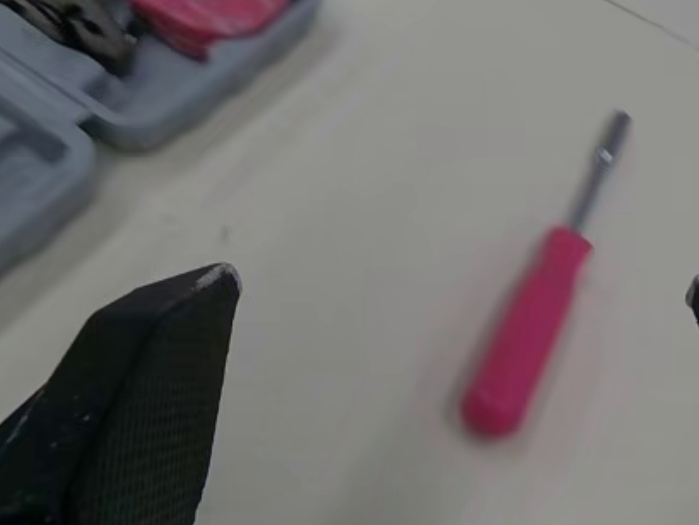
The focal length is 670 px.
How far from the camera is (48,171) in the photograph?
22.3 centimetres

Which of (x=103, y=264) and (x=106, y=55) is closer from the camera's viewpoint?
(x=103, y=264)

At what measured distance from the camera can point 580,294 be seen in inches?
9.48

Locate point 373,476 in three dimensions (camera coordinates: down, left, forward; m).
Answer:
(0.063, -0.007, 0.200)

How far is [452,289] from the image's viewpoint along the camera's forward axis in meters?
0.236

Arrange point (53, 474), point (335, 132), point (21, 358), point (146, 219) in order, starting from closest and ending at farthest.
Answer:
point (53, 474)
point (21, 358)
point (146, 219)
point (335, 132)

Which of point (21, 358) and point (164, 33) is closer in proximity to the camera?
point (21, 358)

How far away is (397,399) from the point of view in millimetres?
214

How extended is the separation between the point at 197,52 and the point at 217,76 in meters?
0.021

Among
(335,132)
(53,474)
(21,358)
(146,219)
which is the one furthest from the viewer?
(335,132)

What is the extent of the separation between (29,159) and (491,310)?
0.533 feet

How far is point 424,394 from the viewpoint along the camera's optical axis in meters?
0.216

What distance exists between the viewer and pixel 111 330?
74 mm

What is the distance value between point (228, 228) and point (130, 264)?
0.033m

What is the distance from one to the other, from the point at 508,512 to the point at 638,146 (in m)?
0.179

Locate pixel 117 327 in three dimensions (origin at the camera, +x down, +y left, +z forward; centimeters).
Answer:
(0.7, 2.4, 7.4)

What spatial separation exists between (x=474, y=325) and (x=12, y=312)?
0.473 feet

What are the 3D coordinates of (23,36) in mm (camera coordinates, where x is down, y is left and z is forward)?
(-82, 118, 252)

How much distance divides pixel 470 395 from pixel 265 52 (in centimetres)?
15.9

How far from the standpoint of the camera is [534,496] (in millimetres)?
200

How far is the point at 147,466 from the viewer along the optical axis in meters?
0.071

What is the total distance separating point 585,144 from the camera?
285mm

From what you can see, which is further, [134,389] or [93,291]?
[93,291]
